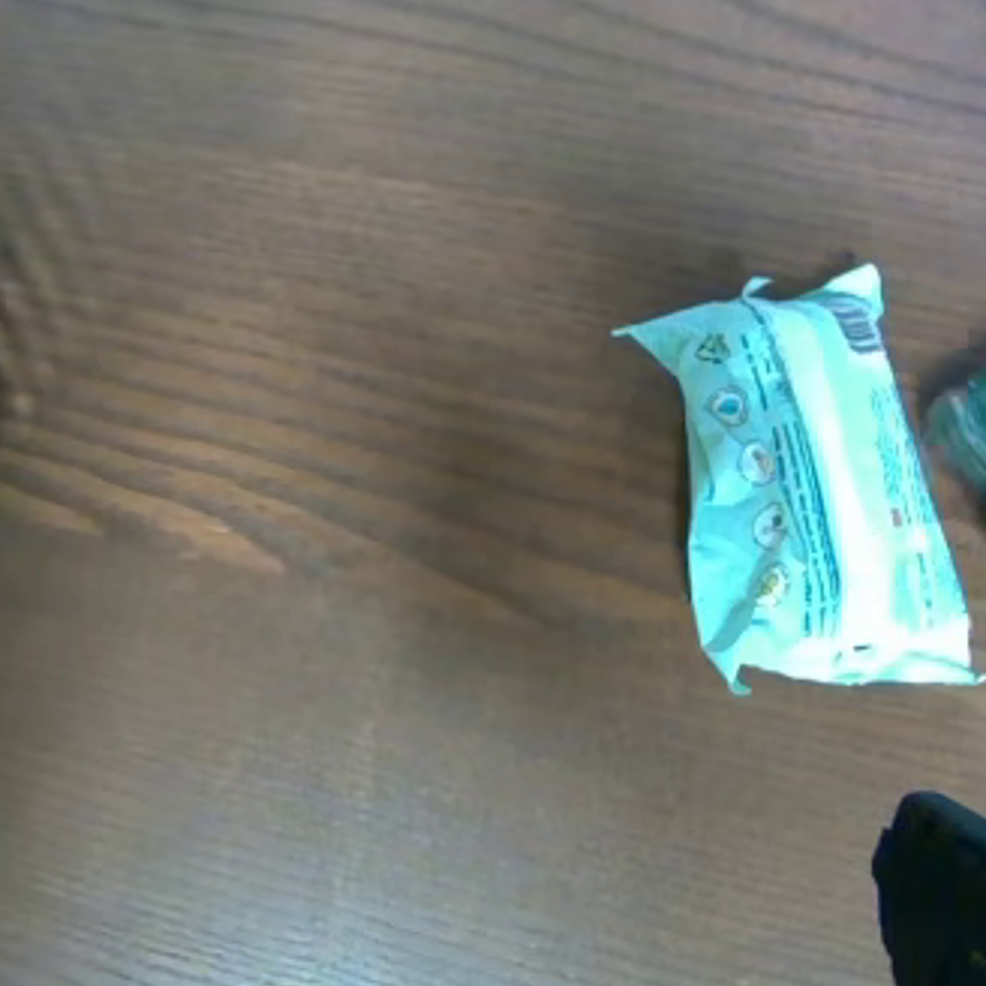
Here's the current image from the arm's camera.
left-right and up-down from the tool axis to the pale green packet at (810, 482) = right by 10.8 centimetres; down by 3.5 centimetres
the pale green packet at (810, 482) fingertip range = 19.8 centimetres
